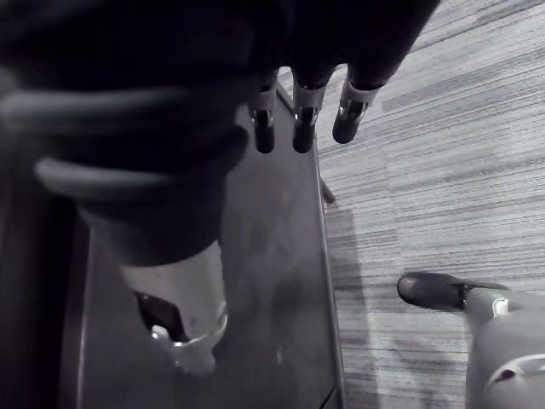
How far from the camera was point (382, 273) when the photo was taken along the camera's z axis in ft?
1.905

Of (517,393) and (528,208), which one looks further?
(528,208)

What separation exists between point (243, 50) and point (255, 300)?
0.200 m

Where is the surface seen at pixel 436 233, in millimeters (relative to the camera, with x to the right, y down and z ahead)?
(370, 44, 553)

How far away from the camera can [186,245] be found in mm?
66

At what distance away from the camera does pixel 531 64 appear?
54.1 centimetres

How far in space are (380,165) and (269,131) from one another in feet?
1.881

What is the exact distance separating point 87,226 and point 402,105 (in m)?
0.754

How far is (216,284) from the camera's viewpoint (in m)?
0.082

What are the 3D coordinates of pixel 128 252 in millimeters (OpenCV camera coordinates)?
(-34, 10, 63)

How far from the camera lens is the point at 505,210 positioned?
505 mm

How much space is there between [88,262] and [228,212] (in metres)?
0.117

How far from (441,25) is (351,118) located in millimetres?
795

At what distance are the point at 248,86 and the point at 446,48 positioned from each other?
0.839 metres

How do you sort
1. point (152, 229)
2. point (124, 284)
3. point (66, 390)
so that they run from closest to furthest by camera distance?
point (152, 229) → point (66, 390) → point (124, 284)

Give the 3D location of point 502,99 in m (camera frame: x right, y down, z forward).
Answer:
(0.523, -0.251, 0.554)

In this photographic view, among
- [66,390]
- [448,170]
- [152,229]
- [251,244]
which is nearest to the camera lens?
[152,229]

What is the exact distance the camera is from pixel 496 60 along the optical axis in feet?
1.895

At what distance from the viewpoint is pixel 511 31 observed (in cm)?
57.5

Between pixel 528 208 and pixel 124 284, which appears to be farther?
pixel 528 208

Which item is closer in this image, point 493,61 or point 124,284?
point 124,284

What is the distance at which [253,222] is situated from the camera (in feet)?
0.793

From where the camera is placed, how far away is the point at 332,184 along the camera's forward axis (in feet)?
2.293
